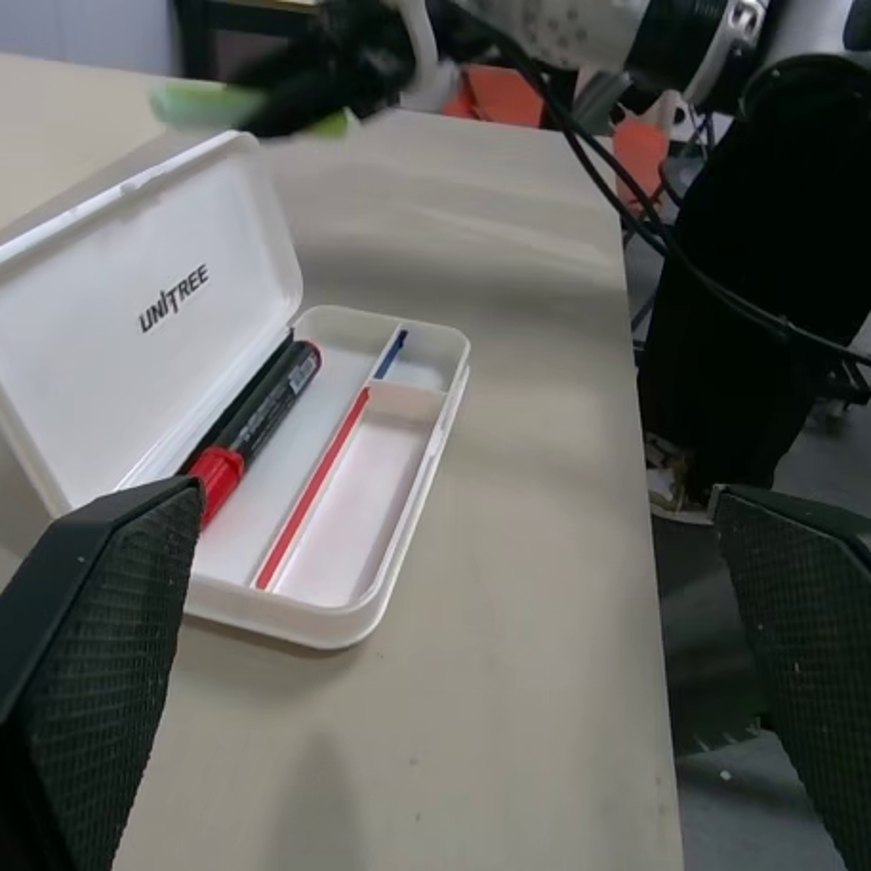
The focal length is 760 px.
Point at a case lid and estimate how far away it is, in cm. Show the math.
Position in the image: (115, 324)
Edges: (84, 202), (203, 430)
Apparent span = sqrt((203 - 84)^2 + (430 - 202)^2) = 257 px
Real span ≈ 8.9 cm
Depth = focal length * real span / apparent span = 760 * 8.9 / 257 = 26.3 cm
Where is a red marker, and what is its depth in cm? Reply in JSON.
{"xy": [229, 456], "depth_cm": 26.9}
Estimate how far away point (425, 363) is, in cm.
35.9
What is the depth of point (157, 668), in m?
0.083
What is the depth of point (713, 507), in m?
0.107
